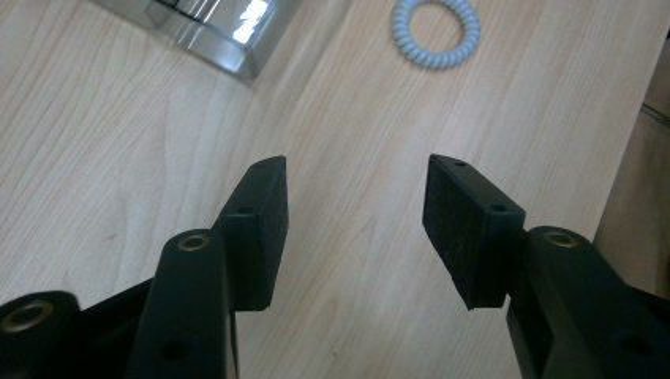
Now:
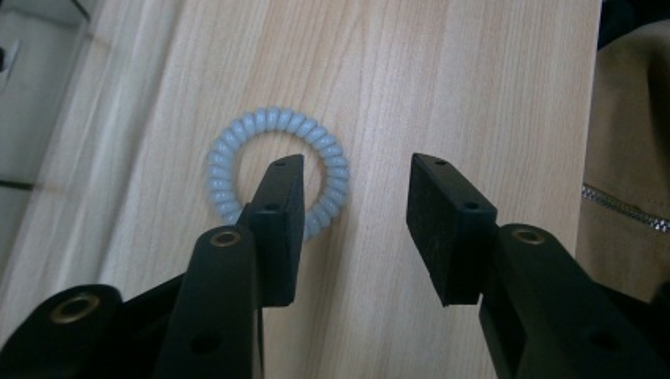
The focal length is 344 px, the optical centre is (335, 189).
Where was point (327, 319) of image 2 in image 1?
[444, 124]
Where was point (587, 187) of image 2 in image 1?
[649, 107]
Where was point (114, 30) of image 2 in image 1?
out of view
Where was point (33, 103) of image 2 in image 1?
out of view
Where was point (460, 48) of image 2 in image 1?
out of view
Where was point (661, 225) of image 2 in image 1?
out of view
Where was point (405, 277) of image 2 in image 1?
[500, 115]
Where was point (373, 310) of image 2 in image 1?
[474, 128]
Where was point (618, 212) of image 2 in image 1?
out of view
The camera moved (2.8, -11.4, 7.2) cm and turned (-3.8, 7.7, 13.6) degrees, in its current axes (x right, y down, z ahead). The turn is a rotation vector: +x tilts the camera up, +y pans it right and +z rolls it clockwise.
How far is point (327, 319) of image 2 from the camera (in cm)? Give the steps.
In image 1: (444, 124)
Lens distortion: small
Corrected for the turn = (444, 124) rotated by (3.8, -7.7, -13.6) degrees = (376, 84)
Disparity in y = 84 - 319 = -235 px
Pixels from centre = 84 - 189 = -105 px
Depth = (focal length · move down - pixels from centre · move ahead) / disparity = (344 · (-11.4) - (-105) · 7.2) / (-235) = (-3921.6 - (-756)) / (-235) = -3165.6 / (-235) = 13.5 cm
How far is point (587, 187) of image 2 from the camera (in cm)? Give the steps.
In image 1: (649, 107)
Lens distortion: small
Corrected for the turn = (649, 107) rotated by (3.8, -7.7, -13.6) degrees = (552, 31)
Disparity in y = 31 - 187 = -156 px
Pixels from centre = 31 - 189 = -158 px
Depth = (focal length · move down - pixels from centre · move ahead) / disparity = (344 · (-11.4) - (-158) · 7.2) / (-156) = (-3921.6 - (-1137.6)) / (-156) = -2784 / (-156) = 17.8 cm
